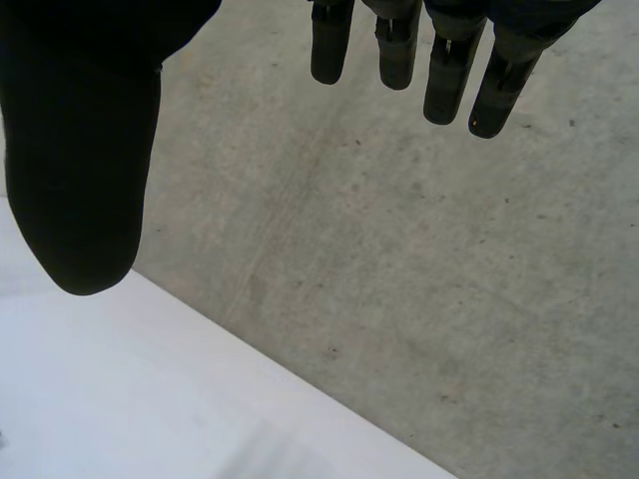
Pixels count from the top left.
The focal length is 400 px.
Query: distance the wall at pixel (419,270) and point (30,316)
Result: ~58.4 centimetres
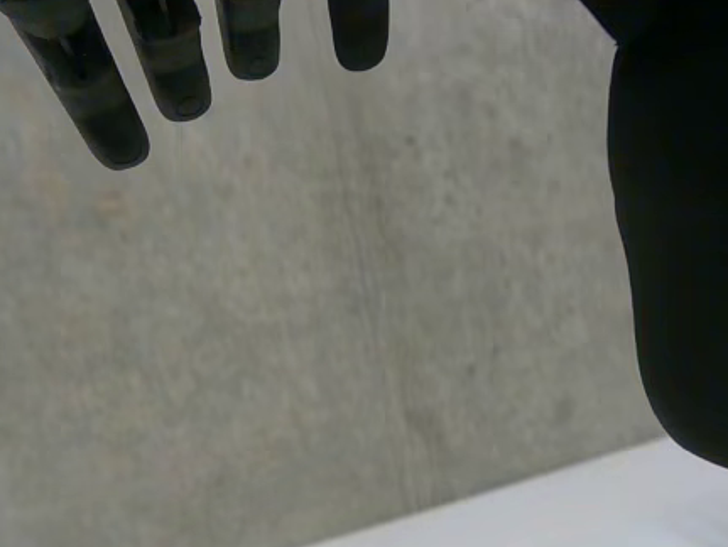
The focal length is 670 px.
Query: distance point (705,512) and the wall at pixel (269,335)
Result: ~48.2 centimetres
